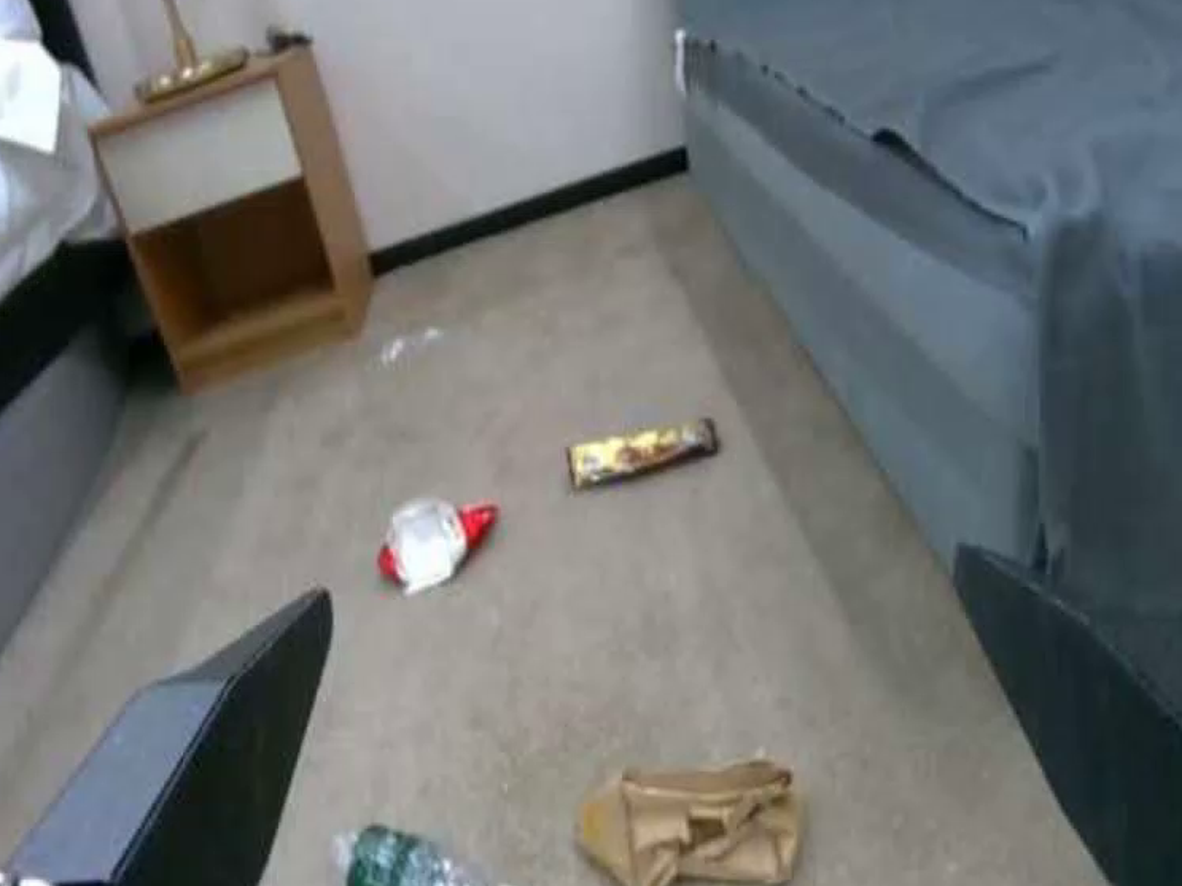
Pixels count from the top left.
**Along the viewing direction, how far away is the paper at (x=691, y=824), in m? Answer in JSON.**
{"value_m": 0.611}

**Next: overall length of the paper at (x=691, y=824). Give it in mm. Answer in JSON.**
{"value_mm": 179}

